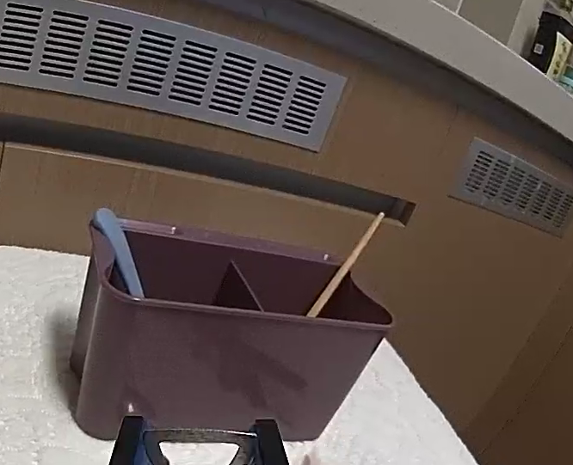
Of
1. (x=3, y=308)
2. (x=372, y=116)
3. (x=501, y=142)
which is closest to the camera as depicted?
(x=3, y=308)

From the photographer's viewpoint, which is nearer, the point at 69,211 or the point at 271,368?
the point at 271,368

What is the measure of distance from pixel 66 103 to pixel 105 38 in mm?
63

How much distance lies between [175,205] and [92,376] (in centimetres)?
24.4

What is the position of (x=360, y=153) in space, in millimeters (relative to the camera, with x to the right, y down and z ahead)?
(76, -81, 538)

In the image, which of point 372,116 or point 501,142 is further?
point 501,142

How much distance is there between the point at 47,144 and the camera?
1.370ft

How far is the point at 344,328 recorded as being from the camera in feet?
1.00

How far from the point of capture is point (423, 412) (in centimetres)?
44.0

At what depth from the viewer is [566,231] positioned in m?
0.76

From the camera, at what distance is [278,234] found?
545 millimetres

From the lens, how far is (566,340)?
798 millimetres

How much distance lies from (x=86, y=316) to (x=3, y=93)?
0.21 meters

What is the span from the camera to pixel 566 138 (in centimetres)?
63.3

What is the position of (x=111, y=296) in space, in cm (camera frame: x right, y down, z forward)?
(-8.3, 3.0, 24.3)

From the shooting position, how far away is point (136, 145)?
17.78 inches

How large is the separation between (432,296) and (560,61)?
0.64 metres

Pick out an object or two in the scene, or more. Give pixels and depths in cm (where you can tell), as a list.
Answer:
- chopstick (351,261)
- blue-handled utensil (122,253): 29.1 cm
- maroon divided organizer (228,347): 27.8 cm
